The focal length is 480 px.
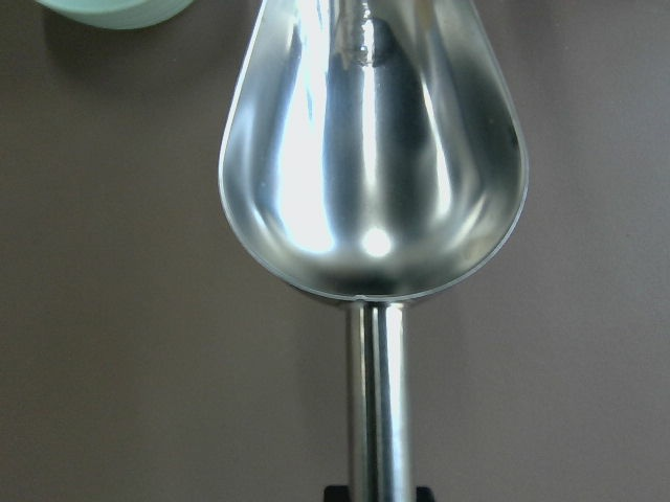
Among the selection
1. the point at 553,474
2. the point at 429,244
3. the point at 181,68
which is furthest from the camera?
the point at 181,68

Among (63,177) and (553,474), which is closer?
(553,474)

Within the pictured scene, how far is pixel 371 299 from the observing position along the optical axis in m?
0.12

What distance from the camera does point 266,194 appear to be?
140mm

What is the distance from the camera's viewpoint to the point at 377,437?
0.10m

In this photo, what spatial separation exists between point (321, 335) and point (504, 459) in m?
0.13

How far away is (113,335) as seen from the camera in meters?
0.30

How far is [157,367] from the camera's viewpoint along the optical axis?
0.30 m

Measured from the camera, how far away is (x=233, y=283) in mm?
299

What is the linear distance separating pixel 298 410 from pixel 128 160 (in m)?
0.19

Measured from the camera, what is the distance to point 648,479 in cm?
27.5

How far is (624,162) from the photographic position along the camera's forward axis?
0.29m

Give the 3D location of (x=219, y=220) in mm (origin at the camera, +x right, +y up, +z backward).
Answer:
(-73, 18, -302)

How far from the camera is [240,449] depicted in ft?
0.96

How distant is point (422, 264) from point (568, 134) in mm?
208

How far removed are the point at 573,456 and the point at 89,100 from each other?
369 mm

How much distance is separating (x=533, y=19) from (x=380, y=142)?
0.709 ft

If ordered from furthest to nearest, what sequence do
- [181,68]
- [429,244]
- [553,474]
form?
[181,68], [553,474], [429,244]

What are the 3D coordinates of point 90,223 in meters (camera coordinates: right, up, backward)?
(-0.156, 0.017, -0.308)

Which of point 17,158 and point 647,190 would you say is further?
point 17,158

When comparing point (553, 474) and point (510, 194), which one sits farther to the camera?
point (553, 474)

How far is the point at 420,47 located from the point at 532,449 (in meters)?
0.24

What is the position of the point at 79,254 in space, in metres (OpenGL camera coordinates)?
(-0.163, -0.003, -0.307)
